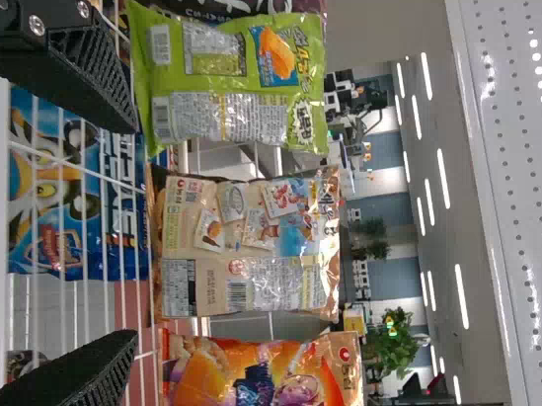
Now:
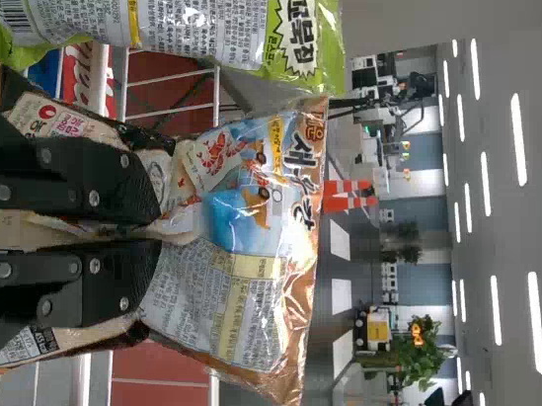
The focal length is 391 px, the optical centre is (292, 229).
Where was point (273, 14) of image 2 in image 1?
[290, 117]
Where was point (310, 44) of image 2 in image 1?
[309, 128]
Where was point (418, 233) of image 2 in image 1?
[385, 230]
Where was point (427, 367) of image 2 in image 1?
[403, 356]
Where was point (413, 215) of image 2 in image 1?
[379, 213]
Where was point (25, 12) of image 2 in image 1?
[169, 129]
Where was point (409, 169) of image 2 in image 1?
[372, 169]
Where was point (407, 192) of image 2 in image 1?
[371, 191]
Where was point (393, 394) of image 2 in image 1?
[373, 385]
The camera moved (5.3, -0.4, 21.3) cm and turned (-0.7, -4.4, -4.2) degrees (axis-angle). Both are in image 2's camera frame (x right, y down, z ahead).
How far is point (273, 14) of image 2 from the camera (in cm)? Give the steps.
In image 1: (290, 117)
Lens distortion: small
Corrected for the turn = (290, 117) rotated by (0.7, 4.4, 4.2) degrees = (329, 113)
Parallax in y = 113 - 14 = 99 px
Pixels from centre = 113 - 229 = -116 px
Depth = (focal length * move down - pixels from centre * move ahead) / parallax = (391 * (-0.4) - (-116) * 21.3) / 99 = (-156.4 - (-2470.8)) / 99 = 2314.4 / 99 = 23.4 cm
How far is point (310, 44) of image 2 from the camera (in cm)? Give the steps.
In image 1: (309, 128)
Lens distortion: small
Corrected for the turn = (309, 128) rotated by (0.7, 4.4, 4.2) degrees = (347, 125)
Parallax in y = 125 - 44 = 81 px
Pixels from centre = 125 - 229 = -104 px
Depth = (focal length * move down - pixels from centre * move ahead) / parallax = (391 * (-0.4) - (-104) * 21.3) / 81 = (-156.4 - (-2215.2)) / 81 = 2058.8 / 81 = 25.4 cm
